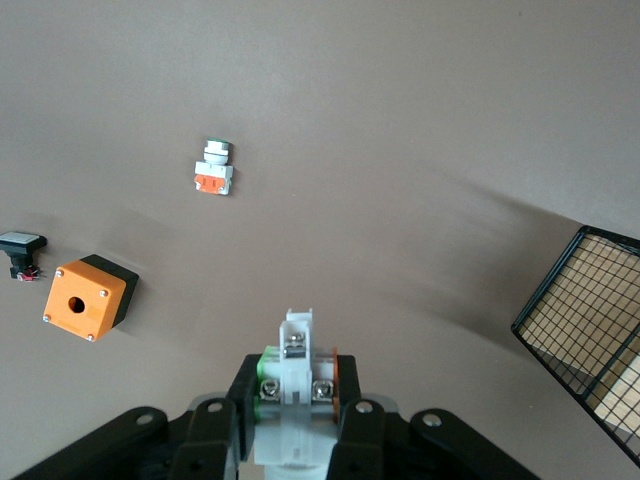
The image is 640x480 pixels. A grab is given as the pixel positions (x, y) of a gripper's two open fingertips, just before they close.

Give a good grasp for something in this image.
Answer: [[205, 198], [227, 132]]

